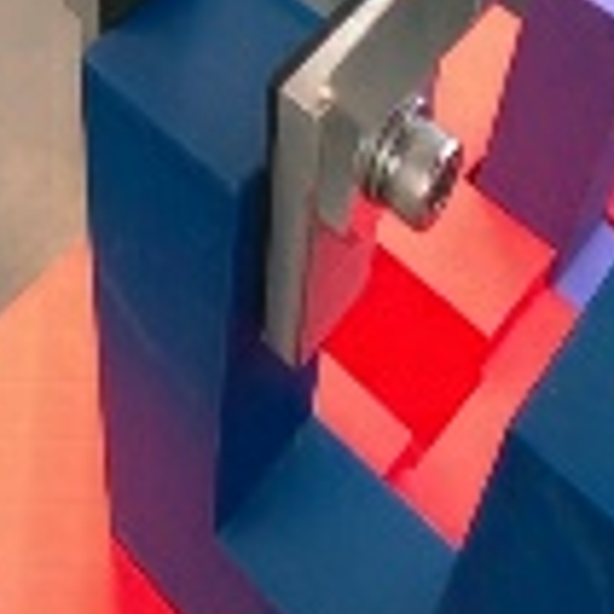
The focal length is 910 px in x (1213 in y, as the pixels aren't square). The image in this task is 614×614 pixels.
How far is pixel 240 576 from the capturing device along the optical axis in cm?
16.8

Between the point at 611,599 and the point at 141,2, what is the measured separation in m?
0.09

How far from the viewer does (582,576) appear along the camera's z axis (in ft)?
0.36

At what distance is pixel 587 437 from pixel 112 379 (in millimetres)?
89

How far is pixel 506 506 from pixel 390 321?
0.16 meters

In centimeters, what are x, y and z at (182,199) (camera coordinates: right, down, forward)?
(-1.8, -1.1, 13.0)

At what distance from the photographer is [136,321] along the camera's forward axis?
0.500 ft

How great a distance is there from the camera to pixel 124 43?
5.21 inches

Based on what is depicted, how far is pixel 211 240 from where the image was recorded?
12.9cm

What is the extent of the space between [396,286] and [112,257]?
128 millimetres

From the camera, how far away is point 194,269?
0.443ft

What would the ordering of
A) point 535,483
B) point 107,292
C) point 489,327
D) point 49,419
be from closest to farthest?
point 535,483 → point 107,292 → point 49,419 → point 489,327

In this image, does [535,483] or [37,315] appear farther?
[37,315]

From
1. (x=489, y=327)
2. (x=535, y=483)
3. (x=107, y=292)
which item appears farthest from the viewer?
(x=489, y=327)

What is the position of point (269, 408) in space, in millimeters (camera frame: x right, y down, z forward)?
(-7, 14, 165)

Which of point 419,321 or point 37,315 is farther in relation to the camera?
point 419,321

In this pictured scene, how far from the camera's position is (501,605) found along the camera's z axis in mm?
123

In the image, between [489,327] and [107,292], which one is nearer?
[107,292]

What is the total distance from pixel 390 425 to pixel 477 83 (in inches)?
4.34

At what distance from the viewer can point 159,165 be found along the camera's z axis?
129 millimetres

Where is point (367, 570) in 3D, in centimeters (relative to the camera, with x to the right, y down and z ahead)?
(1.1, 3.7, 17.1)

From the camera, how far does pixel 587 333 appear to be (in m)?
0.12

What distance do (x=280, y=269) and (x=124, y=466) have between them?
0.06m
